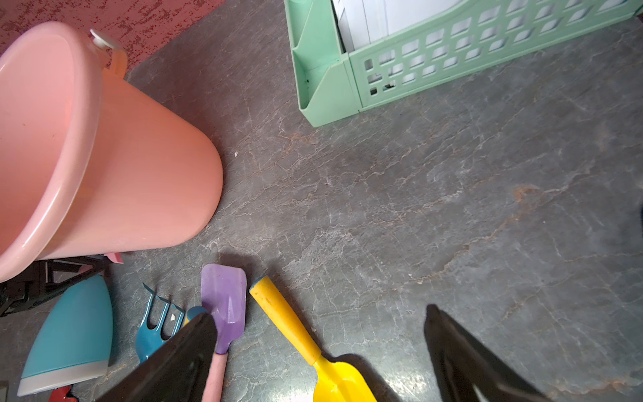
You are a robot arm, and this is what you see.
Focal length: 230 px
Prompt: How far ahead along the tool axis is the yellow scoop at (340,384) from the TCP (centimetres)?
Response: 6.7

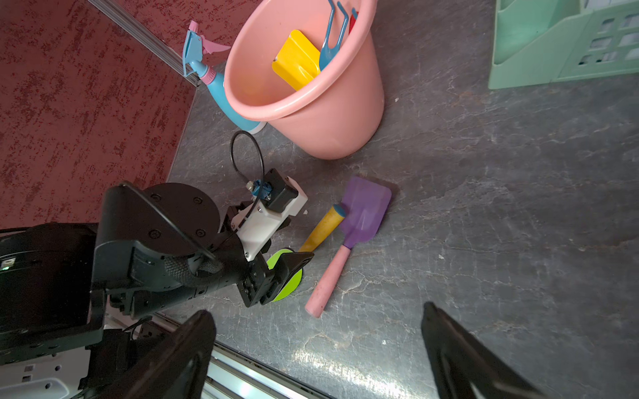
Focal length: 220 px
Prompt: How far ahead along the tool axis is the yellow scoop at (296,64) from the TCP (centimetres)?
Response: 36.8

